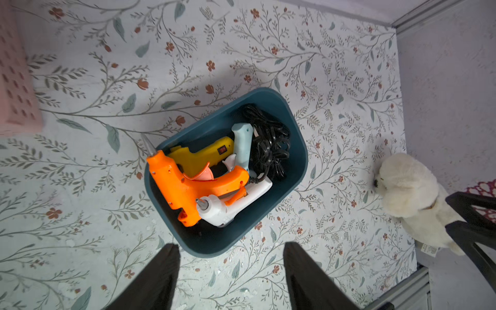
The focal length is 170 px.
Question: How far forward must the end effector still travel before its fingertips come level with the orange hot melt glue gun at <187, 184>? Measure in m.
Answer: 0.112

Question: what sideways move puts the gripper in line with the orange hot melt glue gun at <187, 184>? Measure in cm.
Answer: left 5.9

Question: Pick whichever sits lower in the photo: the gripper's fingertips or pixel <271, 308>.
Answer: pixel <271, 308>

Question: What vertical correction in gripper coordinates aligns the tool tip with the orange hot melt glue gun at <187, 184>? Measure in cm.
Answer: down 4.0

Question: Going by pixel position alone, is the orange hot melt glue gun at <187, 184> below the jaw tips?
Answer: no

